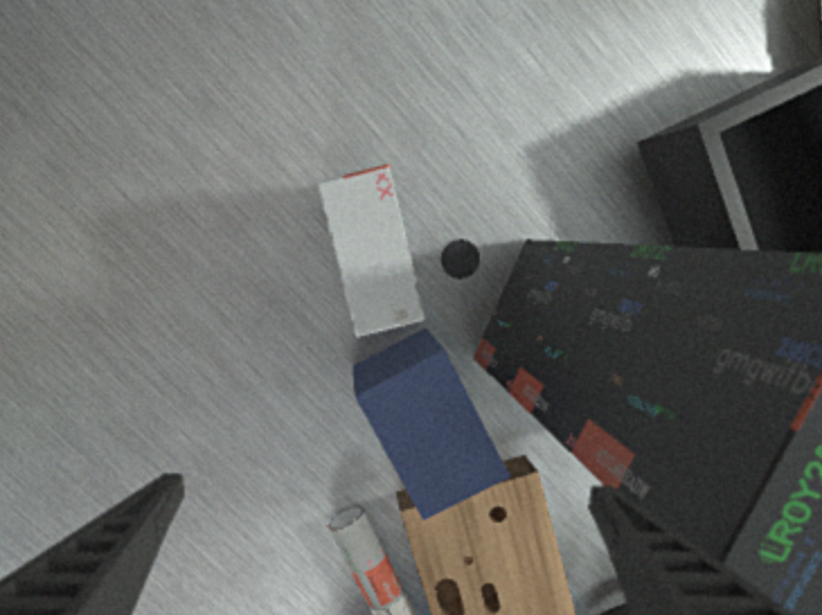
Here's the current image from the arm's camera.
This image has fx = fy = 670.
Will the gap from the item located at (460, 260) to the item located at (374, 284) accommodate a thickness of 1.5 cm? Yes.
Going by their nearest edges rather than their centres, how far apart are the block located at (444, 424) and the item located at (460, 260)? 2.8 cm.
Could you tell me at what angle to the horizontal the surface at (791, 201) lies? 0°.
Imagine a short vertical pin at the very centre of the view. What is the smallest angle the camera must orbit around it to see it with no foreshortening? 81°.
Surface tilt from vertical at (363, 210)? 90°.
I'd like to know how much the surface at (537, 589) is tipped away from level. 0°.
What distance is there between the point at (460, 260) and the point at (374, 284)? 9.8 cm.
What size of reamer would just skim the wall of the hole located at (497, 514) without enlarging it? 0.9 cm.
